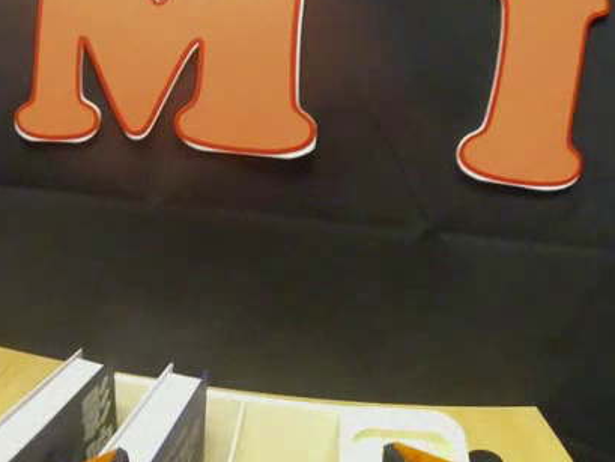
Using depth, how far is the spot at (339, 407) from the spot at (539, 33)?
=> around 452mm
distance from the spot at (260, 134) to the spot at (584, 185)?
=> around 364mm
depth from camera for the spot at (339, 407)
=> around 366mm
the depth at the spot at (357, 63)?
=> around 448mm
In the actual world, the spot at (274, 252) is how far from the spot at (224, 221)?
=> around 67mm
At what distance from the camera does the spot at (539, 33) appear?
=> around 422mm
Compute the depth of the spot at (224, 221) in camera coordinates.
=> around 526mm
